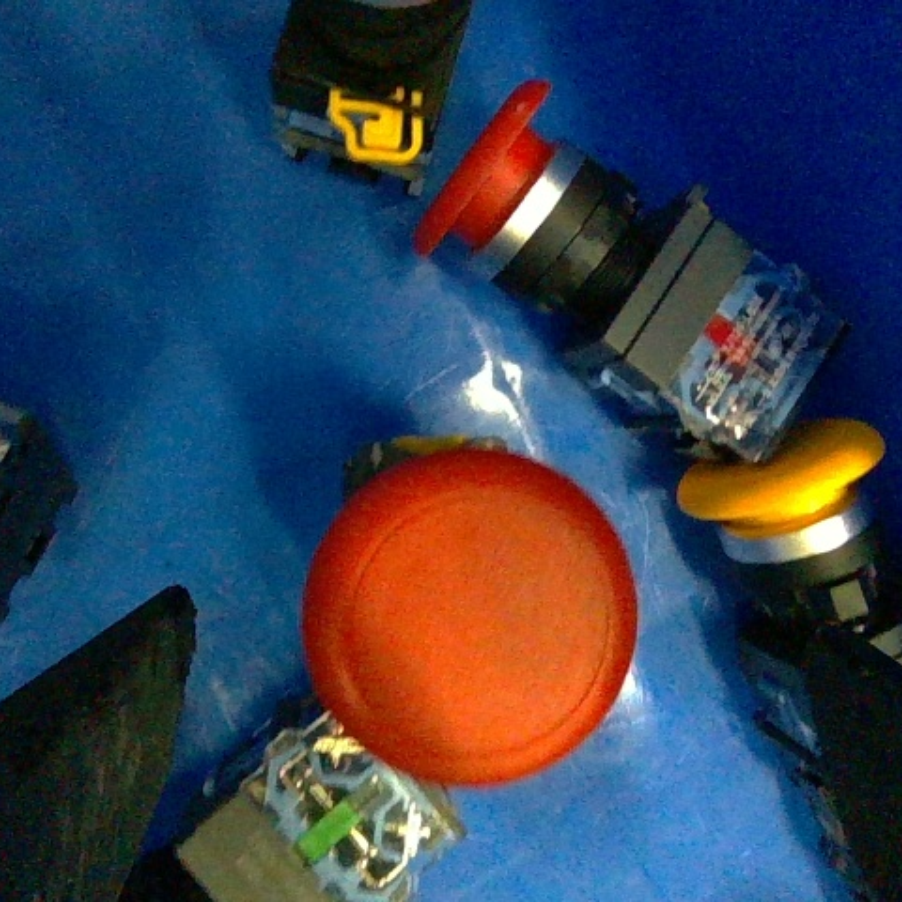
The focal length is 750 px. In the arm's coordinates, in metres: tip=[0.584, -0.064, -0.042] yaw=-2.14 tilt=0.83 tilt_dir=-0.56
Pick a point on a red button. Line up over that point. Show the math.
Red button: at (470, 611)
Where the gripper would land: (499, 619)
Gap right in the picture ≈ -0.005 m
Gap up in the picture ≈ -0.002 m
Picture right, in the arm's axes = (cos(yaw), sin(yaw)) = (cos(-2.14), sin(-2.14)) = (-0.539, -0.842)
Picture up, in the arm's axes = (-sin(yaw), cos(yaw)) = (0.842, -0.539)
Move = gap right · picture right + gap up · picture up = -0.005 · (-0.539, -0.842) + (-0.002) · (0.842, -0.539) = (0.001, 0.005) m
Goal = tip + move = (0.584, -0.064) + (0.001, 0.005) = (0.585, -0.059) m
Length of the move = √(0.001² + 0.005²) = 0.005 m
Lined up before the move (within 0.02 m)? 0.005 < 0.02, so yes
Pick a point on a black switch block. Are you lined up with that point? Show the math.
Black switch block: at (359, 87)
Where the gripper would land: (499, 619)
Gap right in the picture ≈ -0.022 m
Gap up in the picture ≈ 0.082 m
Picture right, in the arm's axes = (cos(yaw), sin(yaw)) = (cos(-2.14), sin(-2.14)) = (-0.539, -0.842)
Picture up, in the arm's axes = (-sin(yaw), cos(yaw)) = (0.842, -0.539)
Move = gap right · picture right + gap up · picture up = -0.022 · (-0.539, -0.842) + 0.082 · (0.842, -0.539) = (0.081, -0.026) m
Goal = tip + move = (0.584, -0.064) + (0.081, -0.026) = (0.665, -0.090) m
Length of the move = √(0.081² + (-0.026)²) = 0.085 m
Lined up (within 0.02 m)? 0.085 ≥ 0.02, so no
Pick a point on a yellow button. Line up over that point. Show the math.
Yellow button: at (782, 472)
Where the gripper would land: (499, 619)
Gap right in the picture ≈ 0.053 m
Gap up in the picture ≈ 0.029 m
Picture right, in the arm's axes = (cos(yaw), sin(yaw)) = (cos(-2.14), sin(-2.14)) = (-0.539, -0.842)
Picture up, in the arm's axes = (-sin(yaw), cos(yaw)) = (0.842, -0.539)
Move = gap right · picture right + gap up · picture up = 0.053 · (-0.539, -0.842) + 0.029 · (0.842, -0.539) = (-0.004, -0.060) m
Goal = tip + move = (0.584, -0.064) + (-0.004, -0.060) = (0.580, -0.124) m
Length of the move = √((-0.004)² + (-0.060)²) = 0.060 m
Lined up before the move (within 0.02 m)? 0.060 ≥ 0.02, so no
